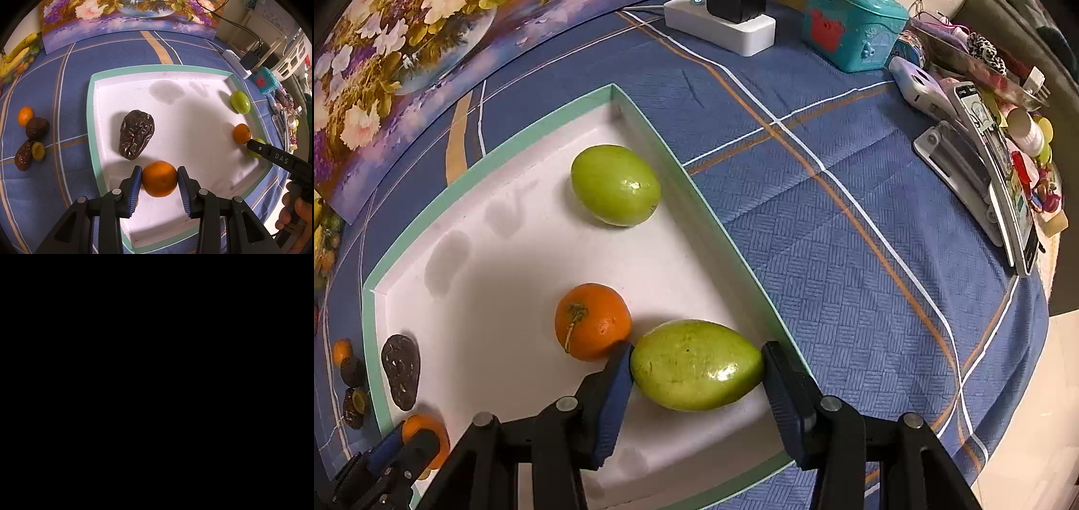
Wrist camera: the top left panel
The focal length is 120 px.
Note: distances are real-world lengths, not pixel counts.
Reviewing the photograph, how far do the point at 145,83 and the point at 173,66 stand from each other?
0.181 ft

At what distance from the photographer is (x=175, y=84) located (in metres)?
0.19

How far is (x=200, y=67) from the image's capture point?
0.18 meters

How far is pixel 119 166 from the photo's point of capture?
134 millimetres

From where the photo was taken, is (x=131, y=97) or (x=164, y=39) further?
(x=164, y=39)

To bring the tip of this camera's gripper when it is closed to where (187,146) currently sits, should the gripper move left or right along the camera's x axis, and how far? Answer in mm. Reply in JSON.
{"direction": "right", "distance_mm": 41}

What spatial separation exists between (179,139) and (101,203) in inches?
4.91

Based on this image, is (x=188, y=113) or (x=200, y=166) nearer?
(x=200, y=166)

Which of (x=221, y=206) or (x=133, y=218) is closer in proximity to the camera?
(x=221, y=206)

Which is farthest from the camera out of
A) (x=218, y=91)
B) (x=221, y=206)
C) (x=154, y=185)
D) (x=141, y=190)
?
(x=218, y=91)

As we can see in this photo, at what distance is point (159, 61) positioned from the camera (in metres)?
0.20

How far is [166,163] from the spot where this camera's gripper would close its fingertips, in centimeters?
1.8

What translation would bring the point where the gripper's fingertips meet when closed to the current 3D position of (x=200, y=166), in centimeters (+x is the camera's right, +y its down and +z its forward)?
(6.0, 0.6, 2.5)

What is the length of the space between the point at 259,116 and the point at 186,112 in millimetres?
242

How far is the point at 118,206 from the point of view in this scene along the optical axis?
6.5 cm

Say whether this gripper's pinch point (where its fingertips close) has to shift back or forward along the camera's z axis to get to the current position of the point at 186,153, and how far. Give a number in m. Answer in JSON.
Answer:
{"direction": "forward", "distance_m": 0.027}

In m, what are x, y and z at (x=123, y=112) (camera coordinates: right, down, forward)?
(-0.047, -0.034, 0.156)

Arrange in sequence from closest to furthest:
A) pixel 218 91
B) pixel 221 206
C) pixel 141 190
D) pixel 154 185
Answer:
1. pixel 221 206
2. pixel 154 185
3. pixel 141 190
4. pixel 218 91

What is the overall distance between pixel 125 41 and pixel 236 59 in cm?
33.7

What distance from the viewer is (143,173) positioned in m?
0.11

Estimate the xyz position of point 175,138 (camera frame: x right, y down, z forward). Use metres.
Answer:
(0.024, 0.002, 0.160)

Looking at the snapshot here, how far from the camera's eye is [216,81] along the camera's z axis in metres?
0.22

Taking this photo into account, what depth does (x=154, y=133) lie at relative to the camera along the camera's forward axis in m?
0.16

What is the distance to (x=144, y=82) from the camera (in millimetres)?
178

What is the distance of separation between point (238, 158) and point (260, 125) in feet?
0.32

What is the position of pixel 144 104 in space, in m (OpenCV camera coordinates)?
(-0.019, -0.047, 0.166)
